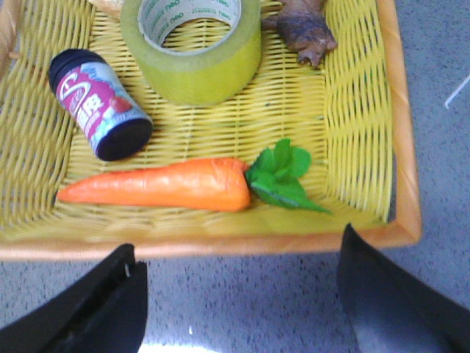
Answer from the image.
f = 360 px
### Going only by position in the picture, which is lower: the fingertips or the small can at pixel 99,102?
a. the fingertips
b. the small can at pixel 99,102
a

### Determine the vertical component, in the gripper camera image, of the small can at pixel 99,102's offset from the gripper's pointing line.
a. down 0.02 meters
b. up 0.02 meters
b

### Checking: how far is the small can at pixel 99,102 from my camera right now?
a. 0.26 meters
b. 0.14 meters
a

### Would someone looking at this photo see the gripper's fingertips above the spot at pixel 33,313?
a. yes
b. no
a

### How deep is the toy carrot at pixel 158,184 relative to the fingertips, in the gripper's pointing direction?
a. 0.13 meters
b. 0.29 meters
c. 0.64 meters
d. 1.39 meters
a

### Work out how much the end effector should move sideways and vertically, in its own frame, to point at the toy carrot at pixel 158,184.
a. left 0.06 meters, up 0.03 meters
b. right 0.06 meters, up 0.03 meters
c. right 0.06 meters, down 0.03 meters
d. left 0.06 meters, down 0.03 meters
d

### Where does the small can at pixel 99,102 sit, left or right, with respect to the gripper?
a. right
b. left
b

